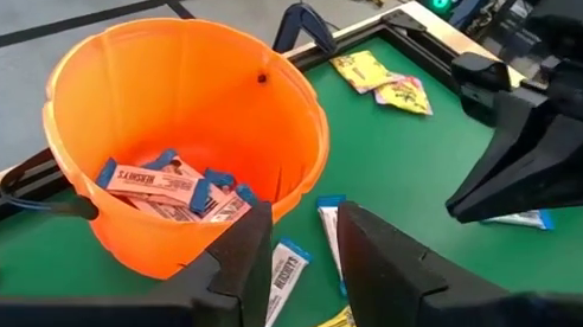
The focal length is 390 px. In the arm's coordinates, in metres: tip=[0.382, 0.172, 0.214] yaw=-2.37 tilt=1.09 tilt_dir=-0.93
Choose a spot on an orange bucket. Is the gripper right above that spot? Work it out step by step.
Orange bucket: at (177, 79)
Where the gripper would land: below the image
Error right in the image ≈ -0.065 m
Error up in the image ≈ 0.206 m
Image right, in the arm's axes = (cos(yaw), sin(yaw)) = (cos(-2.37), sin(-2.37)) = (-0.717, -0.697)
Image up, in the arm's axes = (-sin(yaw), cos(yaw)) = (0.697, -0.717)
Move = error right × image right + error up × image up = -0.065 × (-0.717, -0.697) + 0.206 × (0.697, -0.717) = (0.190, -0.102) m
Goal = tip + move = (0.382, 0.172) + (0.190, -0.102) = (0.572, 0.070) m
Length of the move = √(0.190² + (-0.102)²) = 0.216 m
Lined up (within 0.02 m)? 0.216 ≥ 0.02, so no
